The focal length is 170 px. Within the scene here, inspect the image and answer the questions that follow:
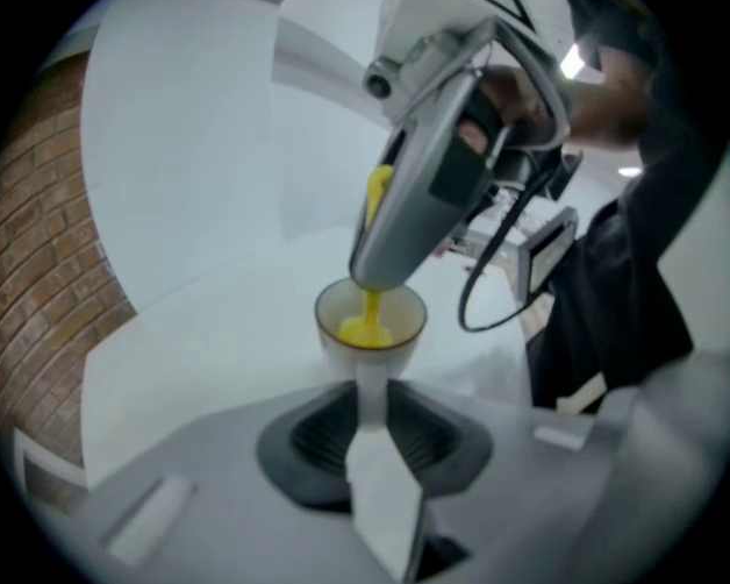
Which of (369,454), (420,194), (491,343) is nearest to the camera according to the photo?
(420,194)

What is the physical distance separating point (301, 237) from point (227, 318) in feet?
1.21

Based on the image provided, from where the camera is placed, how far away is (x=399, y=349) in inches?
4.26

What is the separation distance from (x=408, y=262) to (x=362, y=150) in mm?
1128

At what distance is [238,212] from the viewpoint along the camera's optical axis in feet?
1.14

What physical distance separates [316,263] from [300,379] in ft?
0.89

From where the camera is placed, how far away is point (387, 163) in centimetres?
9.4

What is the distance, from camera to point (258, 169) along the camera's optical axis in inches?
13.45

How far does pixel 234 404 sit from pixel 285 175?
646 millimetres

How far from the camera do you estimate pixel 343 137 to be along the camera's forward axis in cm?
71.1

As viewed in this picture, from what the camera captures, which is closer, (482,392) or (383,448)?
(383,448)

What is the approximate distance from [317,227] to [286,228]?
27.0 centimetres

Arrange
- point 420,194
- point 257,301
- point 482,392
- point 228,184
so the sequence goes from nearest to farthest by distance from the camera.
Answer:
point 420,194 → point 482,392 → point 257,301 → point 228,184

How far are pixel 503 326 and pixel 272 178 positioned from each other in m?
0.61

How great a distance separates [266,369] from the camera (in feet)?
0.55

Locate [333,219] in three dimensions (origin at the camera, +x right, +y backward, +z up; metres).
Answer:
(-0.166, -0.864, 0.377)

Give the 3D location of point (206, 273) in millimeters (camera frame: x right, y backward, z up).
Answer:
(-366, -325, 42)

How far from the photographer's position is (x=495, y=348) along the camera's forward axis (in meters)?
0.20

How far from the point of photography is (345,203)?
920 mm

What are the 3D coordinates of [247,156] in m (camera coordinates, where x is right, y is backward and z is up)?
(-0.275, -0.304, 0.315)

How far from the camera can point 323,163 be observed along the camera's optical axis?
2.192 ft

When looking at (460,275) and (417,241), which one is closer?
(417,241)

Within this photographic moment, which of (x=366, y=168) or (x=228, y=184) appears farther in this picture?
(x=366, y=168)
